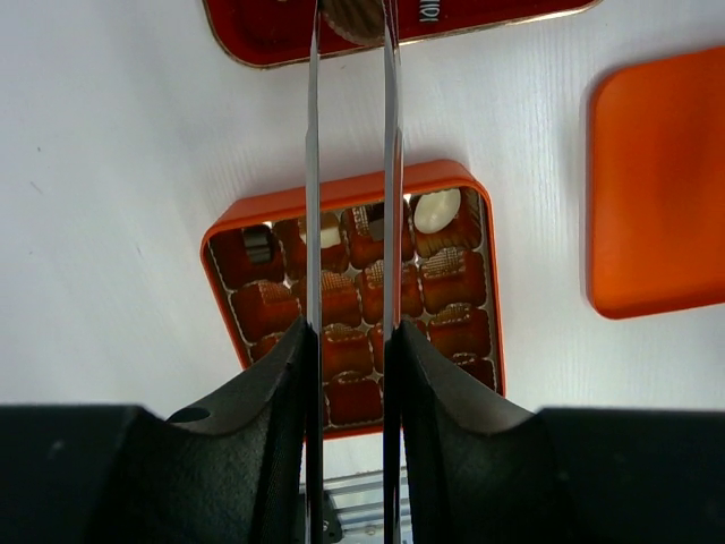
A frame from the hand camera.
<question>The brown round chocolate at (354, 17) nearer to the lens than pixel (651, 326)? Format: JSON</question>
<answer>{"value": true}</answer>
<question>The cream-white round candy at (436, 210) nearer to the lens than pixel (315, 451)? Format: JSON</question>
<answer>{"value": false}</answer>
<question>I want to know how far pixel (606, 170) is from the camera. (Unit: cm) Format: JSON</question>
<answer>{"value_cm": 30.9}</answer>
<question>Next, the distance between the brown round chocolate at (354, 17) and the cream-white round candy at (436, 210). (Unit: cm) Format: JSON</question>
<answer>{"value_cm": 14.1}</answer>
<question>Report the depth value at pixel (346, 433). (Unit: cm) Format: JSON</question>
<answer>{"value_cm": 34.2}</answer>
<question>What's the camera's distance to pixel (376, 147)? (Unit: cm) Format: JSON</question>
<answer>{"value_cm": 30.5}</answer>
